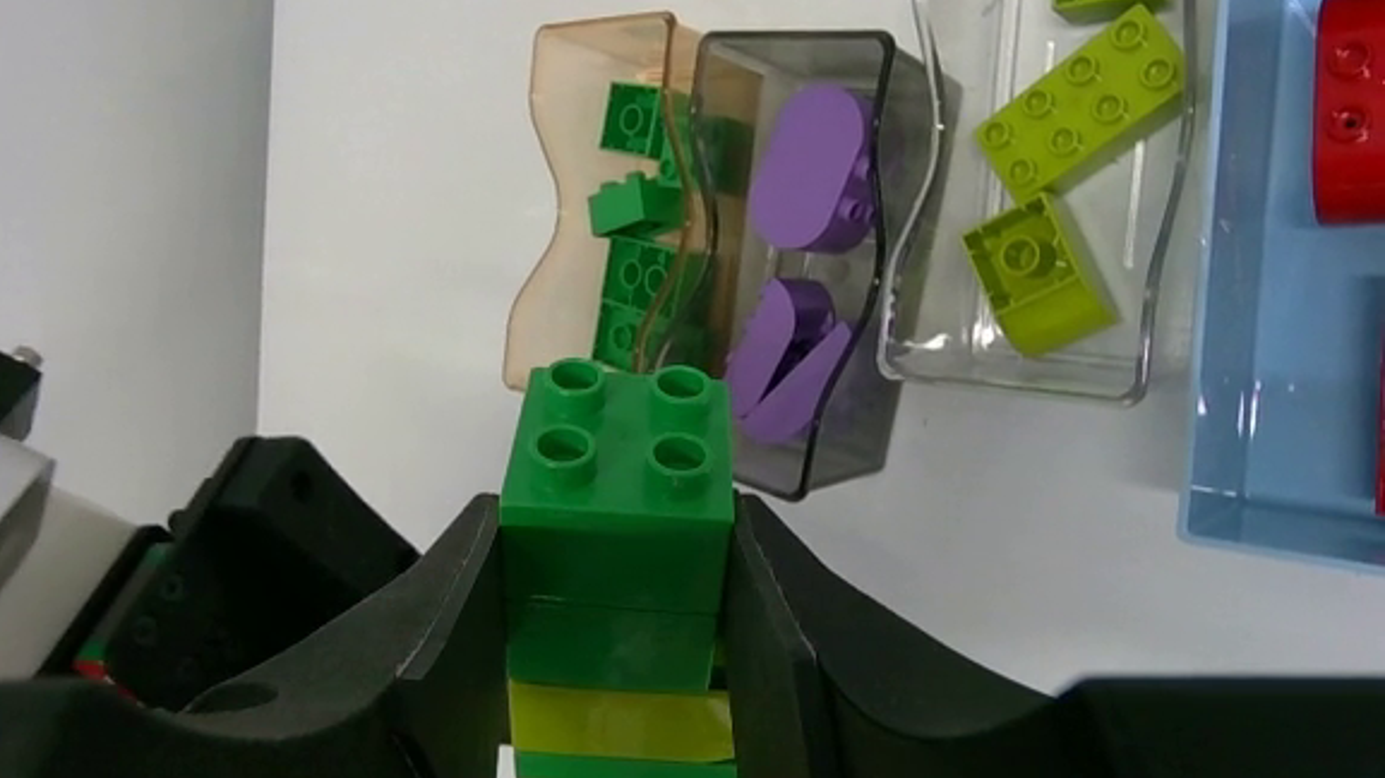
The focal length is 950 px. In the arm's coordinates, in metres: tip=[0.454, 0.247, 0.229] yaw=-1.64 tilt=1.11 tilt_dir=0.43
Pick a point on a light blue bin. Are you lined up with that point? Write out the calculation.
Light blue bin: pixel (1230, 267)
Spot straight below the gripper: (1102, 458)
Gap right in the picture: about 0.049 m
Gap up in the picture: about 0.054 m
Picture right, in the arm's axes = (cos(yaw), sin(yaw)) = (cos(-1.64), sin(-1.64)) = (-0.069, -0.998)
Picture up, in the arm's axes = (-sin(yaw), cos(yaw)) = (0.998, -0.069)
Move = gap right * picture right + gap up * picture up = 0.049 * (-0.069, -0.998) + 0.054 * (0.998, -0.069) = (0.051, -0.053) m
Target = tip + move = (0.454, 0.247) + (0.051, -0.053) = (0.505, 0.194) m
Length of the move = sqrt(0.051^2 + (-0.053)^2) = 0.074 m
Lined up (within 0.02 m)? 0.074 >= 0.02, so no
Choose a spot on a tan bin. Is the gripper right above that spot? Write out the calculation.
Tan bin: pixel (572, 195)
Spot straight below the gripper: (1102, 458)
Gap right in the picture: about -0.212 m
Gap up in the picture: about 0.118 m
Picture right, in the arm's axes = (cos(yaw), sin(yaw)) = (cos(-1.64), sin(-1.64)) = (-0.069, -0.998)
Picture up, in the arm's axes = (-sin(yaw), cos(yaw)) = (0.998, -0.069)
Move = gap right * picture right + gap up * picture up = -0.212 * (-0.069, -0.998) + 0.118 * (0.998, -0.069) = (0.132, 0.203) m
Target = tip + move = (0.454, 0.247) + (0.132, 0.203) = (0.586, 0.450) m
Length of the move = sqrt(0.132^2 + 0.203^2) = 0.242 m
Lined up (within 0.02 m)? 0.242 >= 0.02, so no
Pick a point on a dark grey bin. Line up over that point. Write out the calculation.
Dark grey bin: pixel (834, 435)
Spot straight below the gripper: (1102, 458)
Gap right in the picture: about -0.082 m
Gap up in the picture: about 0.007 m
Picture right, in the arm's axes = (cos(yaw), sin(yaw)) = (cos(-1.64), sin(-1.64)) = (-0.069, -0.998)
Picture up, in the arm's axes = (-sin(yaw), cos(yaw)) = (0.998, -0.069)
Move = gap right * picture right + gap up * picture up = -0.082 * (-0.069, -0.998) + 0.007 * (0.998, -0.069) = (0.013, 0.081) m
Target = tip + move = (0.454, 0.247) + (0.013, 0.081) = (0.467, 0.328) m
Length of the move = sqrt(0.013^2 + 0.081^2) = 0.082 m
Lined up before the move (within 0.02 m)? 0.082 >= 0.02, so no
